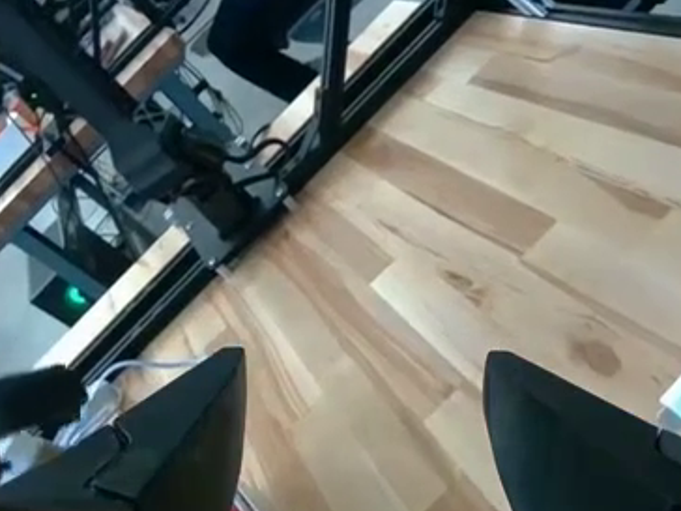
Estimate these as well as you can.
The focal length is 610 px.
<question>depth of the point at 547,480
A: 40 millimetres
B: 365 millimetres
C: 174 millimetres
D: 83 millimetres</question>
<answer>D: 83 millimetres</answer>
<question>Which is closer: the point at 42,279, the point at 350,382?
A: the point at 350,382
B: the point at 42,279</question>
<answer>A: the point at 350,382</answer>
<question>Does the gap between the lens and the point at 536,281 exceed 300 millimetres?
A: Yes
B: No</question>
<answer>A: Yes</answer>
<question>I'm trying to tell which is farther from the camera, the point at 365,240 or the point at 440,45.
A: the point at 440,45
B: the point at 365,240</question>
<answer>A: the point at 440,45</answer>
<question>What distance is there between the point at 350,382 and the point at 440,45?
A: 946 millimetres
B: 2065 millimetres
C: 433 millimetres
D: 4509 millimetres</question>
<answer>C: 433 millimetres</answer>
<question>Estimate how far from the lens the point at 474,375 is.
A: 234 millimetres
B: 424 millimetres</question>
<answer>B: 424 millimetres</answer>
